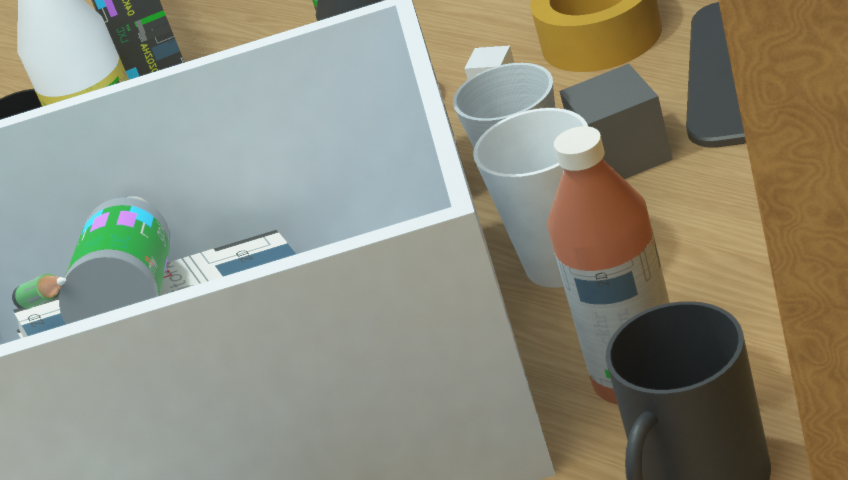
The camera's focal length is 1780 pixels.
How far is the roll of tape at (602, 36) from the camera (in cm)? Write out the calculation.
Real size ≈ 10.8 cm
Endpoints: (538, 36), (659, 36)
Size in pixels = 659 − 538 = 121 px
Depth = focal length × real size ÷ size in pixels = 1780 × 10.8 ÷ 121 = 158.9 cm
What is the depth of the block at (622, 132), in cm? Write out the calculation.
Real size ≈ 8.6 cm
Endpoints: (600, 75), (639, 172)
Size in pixels = √((639 − 600)² + (172 − 75)²) = 105 px
Depth = focal length × real size ÷ size in pixels = 1780 × 8.6 ÷ 105 = 145.8 cm
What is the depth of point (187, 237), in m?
1.38
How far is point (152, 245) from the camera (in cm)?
122.7
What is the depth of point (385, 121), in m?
1.35
